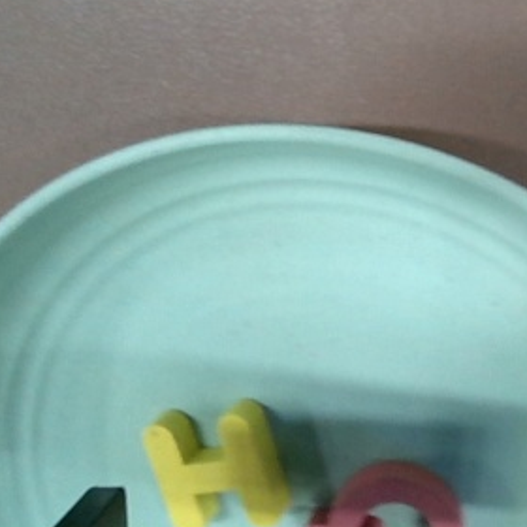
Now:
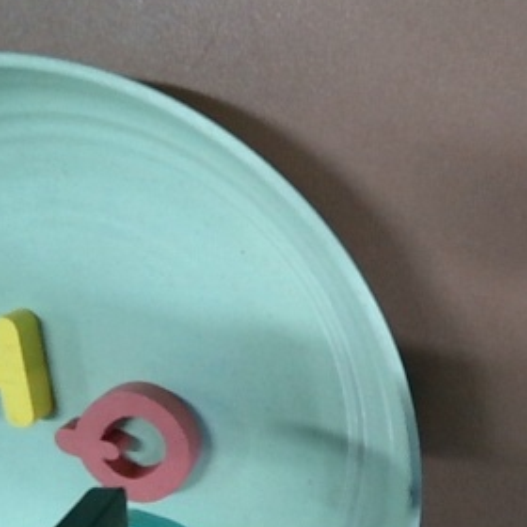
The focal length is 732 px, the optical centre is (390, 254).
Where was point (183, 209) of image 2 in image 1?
[421, 267]
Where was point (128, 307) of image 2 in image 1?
[366, 382]
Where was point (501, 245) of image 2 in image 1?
out of view
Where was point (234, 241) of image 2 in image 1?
[484, 294]
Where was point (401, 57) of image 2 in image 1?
out of view
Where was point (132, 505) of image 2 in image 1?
out of view
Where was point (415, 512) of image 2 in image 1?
out of view
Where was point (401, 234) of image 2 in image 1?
out of view
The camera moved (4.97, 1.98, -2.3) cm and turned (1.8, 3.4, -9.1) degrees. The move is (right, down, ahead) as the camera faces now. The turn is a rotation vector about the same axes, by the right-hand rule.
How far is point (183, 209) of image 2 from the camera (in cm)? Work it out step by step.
Same point in image 1: (421, 267)
Lens distortion: small
Corrected for the turn = (421, 267) rotated by (-1.8, -3.4, 9.1) degrees = (373, 291)
Shift in x = 373 - 183 = 190 px
Pixels from centre = 373 - 390 = -17 px
Depth = (focal length · move right - pixels from centre · move ahead) / shift = (732 · 4.97 - (-17) · (-2.3)) / 190 = (3638.04 - 39.1) / 190 = 3598.94 / 190 = 18.9 cm
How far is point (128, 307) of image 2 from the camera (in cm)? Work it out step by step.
Same point in image 1: (366, 382)
Lens distortion: small
Corrected for the turn = (366, 382) rotated by (-1.8, -3.4, 9.1) degrees = (300, 397)
Shift in x = 300 - 128 = 172 px
Pixels from centre = 300 - 390 = -90 px
Depth = (focal length · move right - pixels from centre · move ahead) / shift = (732 · 4.97 - (-90) · (-2.3)) / 172 = (3638.04 - 207) / 172 = 3431.04 / 172 = 19.9 cm
